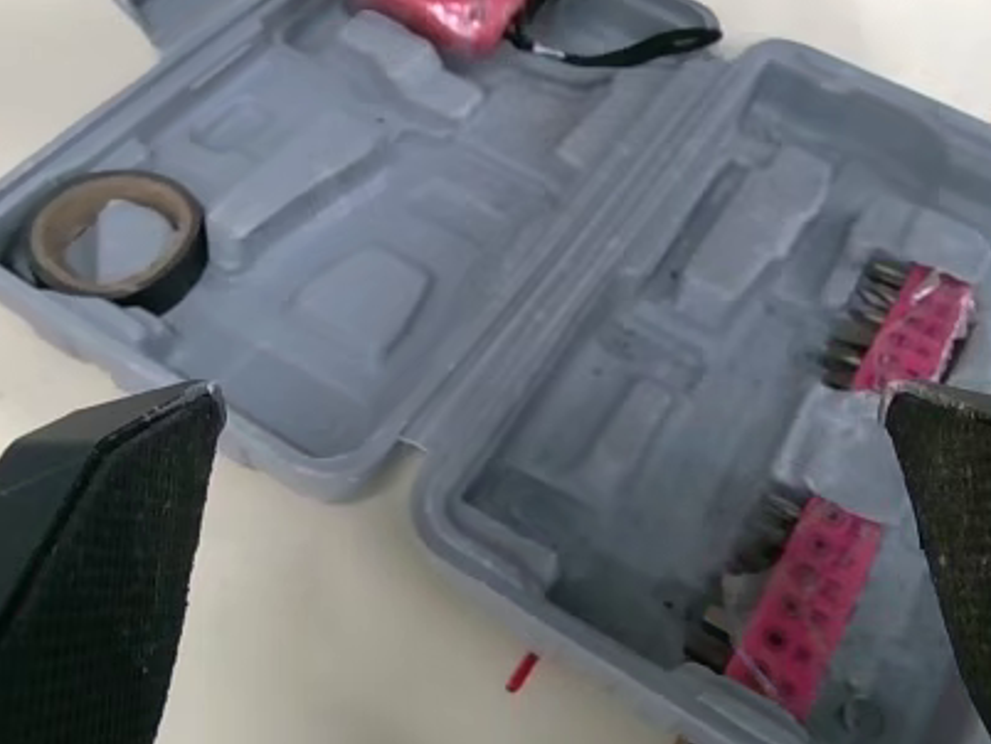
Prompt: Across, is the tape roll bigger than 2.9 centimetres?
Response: yes

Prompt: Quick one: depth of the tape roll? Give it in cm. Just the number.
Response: 23.9

